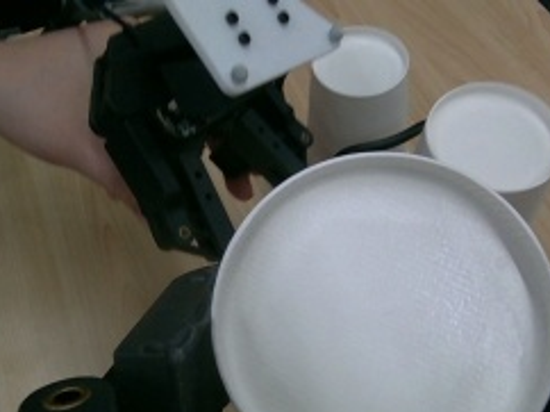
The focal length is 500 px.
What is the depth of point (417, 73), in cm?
46.9
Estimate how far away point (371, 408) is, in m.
0.08
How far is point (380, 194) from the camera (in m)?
0.09
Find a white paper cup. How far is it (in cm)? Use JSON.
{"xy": [360, 114], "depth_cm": 27.0}
